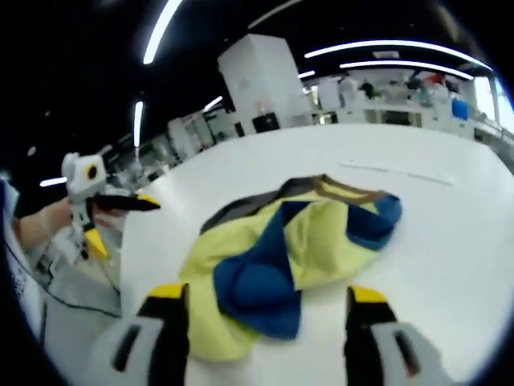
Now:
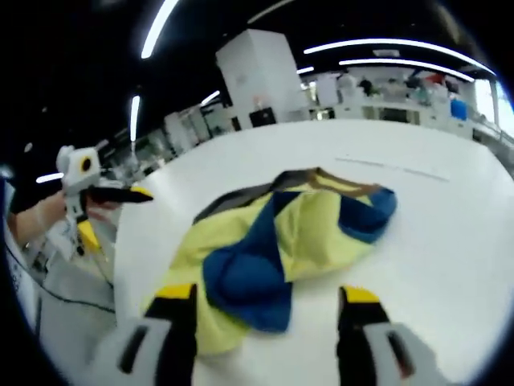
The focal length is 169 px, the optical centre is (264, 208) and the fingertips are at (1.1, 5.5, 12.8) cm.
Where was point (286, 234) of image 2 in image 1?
[295, 243]
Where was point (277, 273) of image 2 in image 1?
[287, 282]
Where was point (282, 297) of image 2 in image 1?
[292, 305]
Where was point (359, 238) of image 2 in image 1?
[365, 246]
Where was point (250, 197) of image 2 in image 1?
[257, 205]
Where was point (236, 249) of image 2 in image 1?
[245, 258]
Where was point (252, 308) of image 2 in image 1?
[262, 316]
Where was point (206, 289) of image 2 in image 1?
[217, 298]
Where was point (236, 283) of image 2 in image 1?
[246, 292]
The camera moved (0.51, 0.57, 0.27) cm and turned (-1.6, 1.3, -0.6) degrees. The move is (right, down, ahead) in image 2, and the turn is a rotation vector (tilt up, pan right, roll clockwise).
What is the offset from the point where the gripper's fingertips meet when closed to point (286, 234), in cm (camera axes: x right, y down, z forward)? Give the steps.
In image 1: (295, 243)
Lens distortion: small
With the camera's turn undone = (295, 243) rotated by (1.6, -1.3, 0.6) degrees = (291, 238)
Shift in x = 291 - 286 = 5 px, too small to triangulate
Depth by eye: about 15.9 cm
Right of the camera = (x - centre x) * depth / focal length = (286 - 264) * 15.9 / 169 = 2.1 cm
Down from the camera = (y - centre y) * depth / focal length = (234 - 208) * 15.9 / 169 = 2.4 cm
Offset = (right, down, depth) - fingertips = (2.1, 2.4, 15.9) - (1.1, 5.5, 12.8) = (1.0, -3.1, 3.1) cm
Would the fingertips close on that exact spot? no
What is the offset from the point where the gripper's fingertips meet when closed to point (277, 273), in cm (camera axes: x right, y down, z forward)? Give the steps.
In image 1: (287, 282)
Lens distortion: small
With the camera's turn undone = (287, 282) rotated by (1.6, -1.3, 0.6) degrees = (282, 276)
Shift in x = 282 - 277 = 5 px, too small to triangulate
Depth by eye: about 14.7 cm
Right of the camera: about 1.2 cm
Down from the camera: about 6.0 cm
Offset = (right, down, depth) - fingertips = (1.2, 6.0, 14.7) - (1.1, 5.5, 12.8) = (0.1, 0.5, 1.9) cm
Would the fingertips close on that exact spot? no
